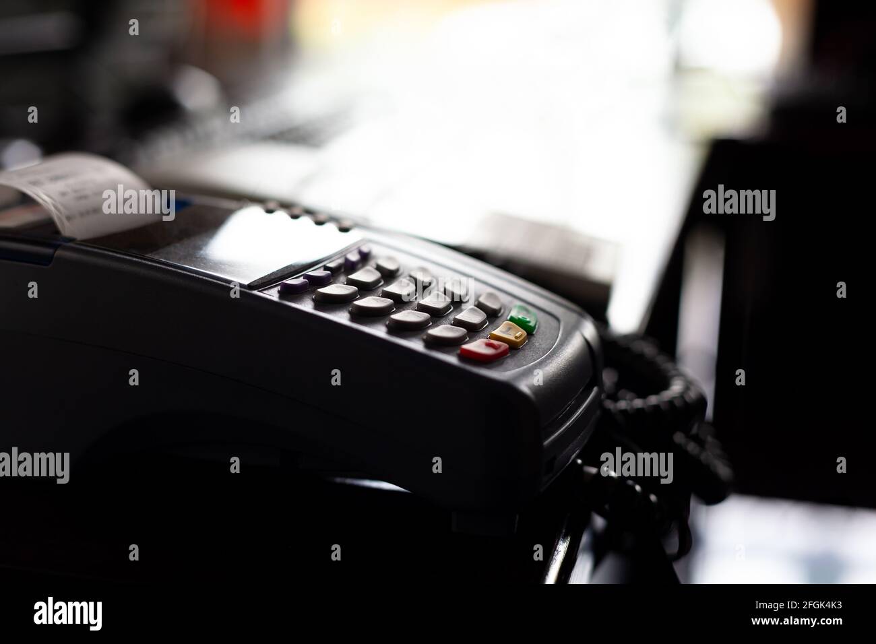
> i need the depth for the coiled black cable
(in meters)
Approx. 0.509 m
